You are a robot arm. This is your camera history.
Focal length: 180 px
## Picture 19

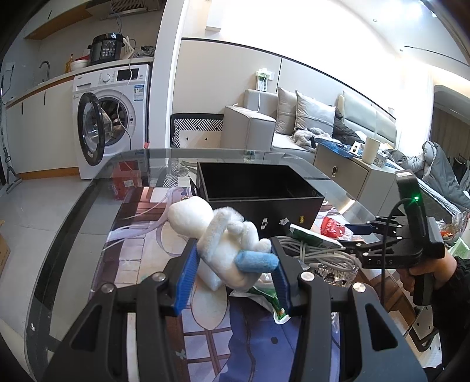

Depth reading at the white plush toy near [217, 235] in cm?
11.2
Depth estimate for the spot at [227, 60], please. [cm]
138.3
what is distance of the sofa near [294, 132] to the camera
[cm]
133.6
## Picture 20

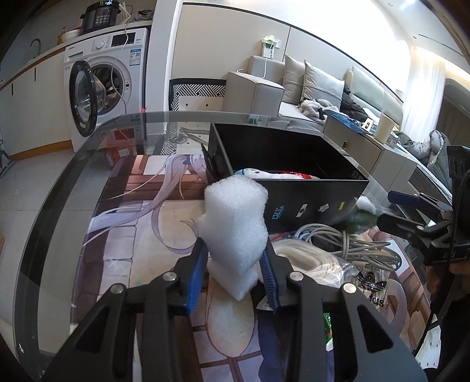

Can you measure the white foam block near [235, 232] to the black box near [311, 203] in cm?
11.4
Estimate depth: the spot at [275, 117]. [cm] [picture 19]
165.9
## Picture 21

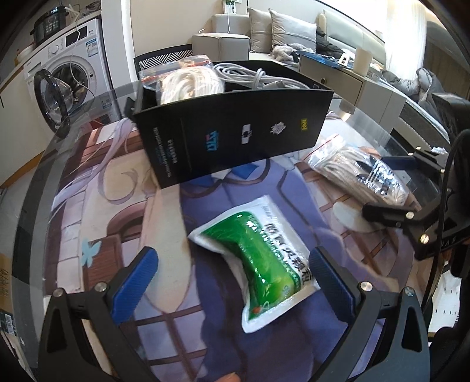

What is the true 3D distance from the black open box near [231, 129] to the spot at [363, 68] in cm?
83.7
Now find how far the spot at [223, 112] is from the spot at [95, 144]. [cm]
20.7
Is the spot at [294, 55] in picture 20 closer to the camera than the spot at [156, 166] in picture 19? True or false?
false
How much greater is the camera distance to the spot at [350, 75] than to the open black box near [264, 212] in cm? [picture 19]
145.6
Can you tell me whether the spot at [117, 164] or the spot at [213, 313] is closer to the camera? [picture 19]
spot at [213, 313]
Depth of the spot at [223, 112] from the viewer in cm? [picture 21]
11.8
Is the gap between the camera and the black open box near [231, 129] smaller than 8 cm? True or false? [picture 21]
false
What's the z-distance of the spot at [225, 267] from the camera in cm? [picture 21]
11.3
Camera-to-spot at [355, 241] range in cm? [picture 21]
12.3
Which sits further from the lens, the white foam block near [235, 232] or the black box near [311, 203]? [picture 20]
black box
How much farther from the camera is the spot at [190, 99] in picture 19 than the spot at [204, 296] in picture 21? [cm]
142.7
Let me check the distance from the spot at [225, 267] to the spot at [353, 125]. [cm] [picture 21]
30.4
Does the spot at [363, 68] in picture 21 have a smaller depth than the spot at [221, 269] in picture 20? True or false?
false
